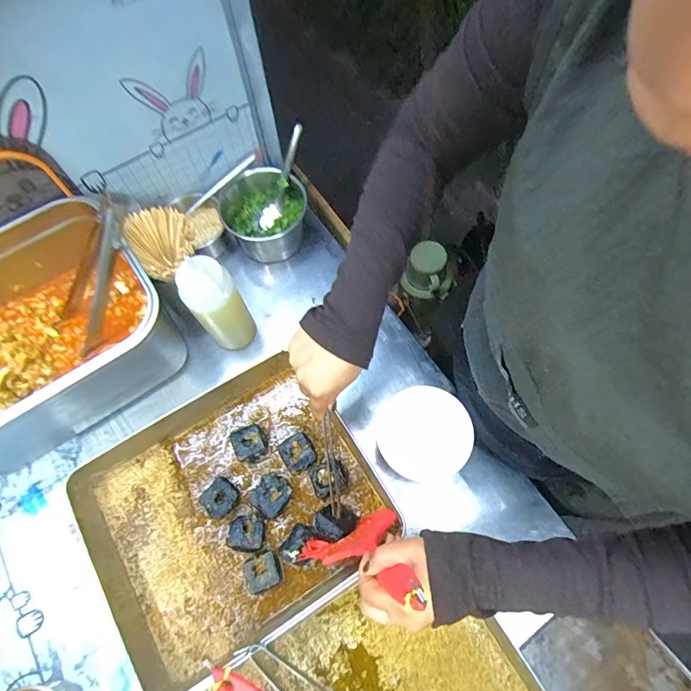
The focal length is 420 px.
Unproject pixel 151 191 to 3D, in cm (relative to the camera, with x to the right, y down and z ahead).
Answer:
(-29.5, -23.3, 65.3)

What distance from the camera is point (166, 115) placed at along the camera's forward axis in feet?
1.905

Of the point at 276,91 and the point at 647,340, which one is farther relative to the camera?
the point at 276,91

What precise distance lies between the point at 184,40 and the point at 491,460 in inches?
26.12

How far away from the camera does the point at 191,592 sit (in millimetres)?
501

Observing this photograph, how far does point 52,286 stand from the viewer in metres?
0.621

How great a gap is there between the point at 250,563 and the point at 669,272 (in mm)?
504

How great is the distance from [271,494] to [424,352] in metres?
0.298

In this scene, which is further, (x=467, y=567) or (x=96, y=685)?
(x=96, y=685)

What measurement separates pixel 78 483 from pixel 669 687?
752mm

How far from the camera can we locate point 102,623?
500mm

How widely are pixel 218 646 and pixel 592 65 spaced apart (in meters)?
0.621

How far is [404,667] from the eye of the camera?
1.550 ft

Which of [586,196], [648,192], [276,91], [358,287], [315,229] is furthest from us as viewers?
[315,229]

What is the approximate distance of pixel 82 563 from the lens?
1.723 ft

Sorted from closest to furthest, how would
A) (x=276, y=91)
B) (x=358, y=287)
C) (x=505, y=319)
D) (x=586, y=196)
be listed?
1. (x=586, y=196)
2. (x=505, y=319)
3. (x=358, y=287)
4. (x=276, y=91)

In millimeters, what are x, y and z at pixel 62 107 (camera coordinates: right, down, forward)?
(-327, -274, 501)

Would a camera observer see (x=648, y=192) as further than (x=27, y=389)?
No

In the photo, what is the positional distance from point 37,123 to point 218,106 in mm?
228

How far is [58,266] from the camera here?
2.016 feet

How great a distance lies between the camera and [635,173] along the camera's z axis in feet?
0.660

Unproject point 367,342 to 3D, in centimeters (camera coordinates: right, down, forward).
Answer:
(2.2, -0.2, 42.5)

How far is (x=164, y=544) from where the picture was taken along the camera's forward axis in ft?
1.719
